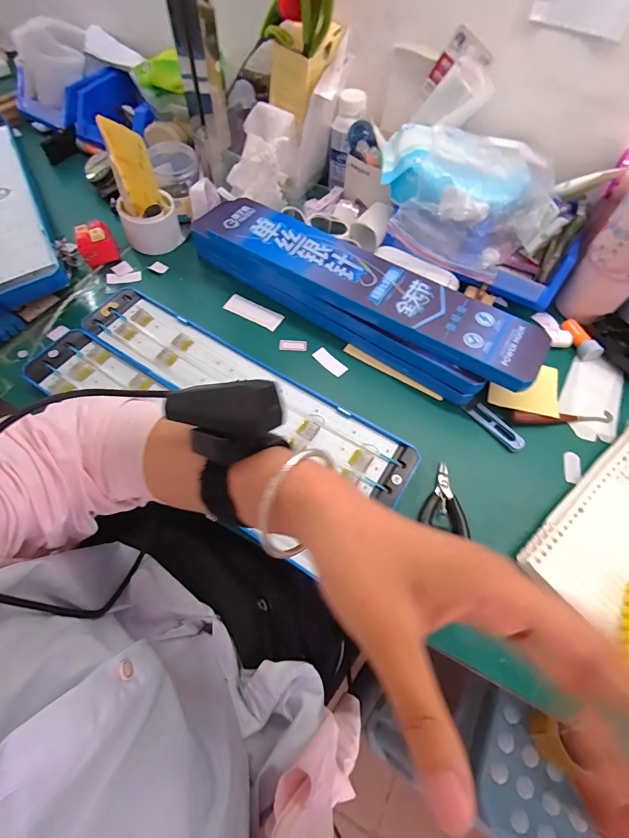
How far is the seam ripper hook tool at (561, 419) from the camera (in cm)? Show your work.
Edge pixels: (510, 418), (612, 417)
Physical size across the view ≈ 12.3 cm
Size in the image = √((612 − 510)² + (418 − 417)²) = 102 px
Focal length ≈ 390 px
Distance = focal length × physical size / size in the image = 390 × 12.3 / 102 = 47.0 cm
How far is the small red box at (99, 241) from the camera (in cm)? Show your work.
Edge pixels: (89, 221), (105, 265)
Physical size across the view ≈ 7.0 cm
Size in the image = √((105 − 89)² + (265 − 221)²) = 47 px
Distance = focal length × physical size / size in the image = 390 × 7.0 / 47 = 58.1 cm
